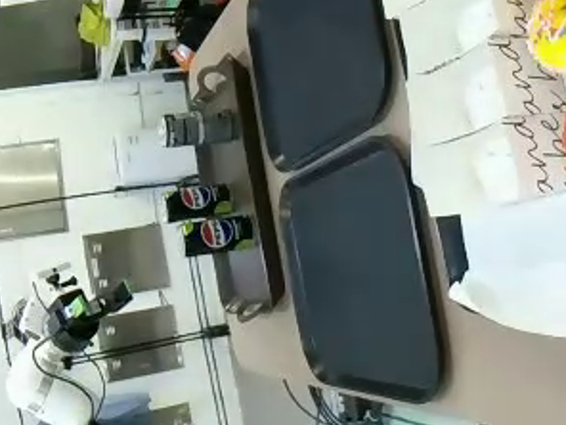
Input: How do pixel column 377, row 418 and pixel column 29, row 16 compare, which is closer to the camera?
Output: pixel column 377, row 418
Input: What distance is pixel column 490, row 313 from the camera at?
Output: 48 centimeters
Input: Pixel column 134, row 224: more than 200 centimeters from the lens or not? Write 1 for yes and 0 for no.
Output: 1
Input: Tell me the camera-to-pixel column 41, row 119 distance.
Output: 357 centimeters
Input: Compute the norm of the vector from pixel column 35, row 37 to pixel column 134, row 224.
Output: 121 centimeters
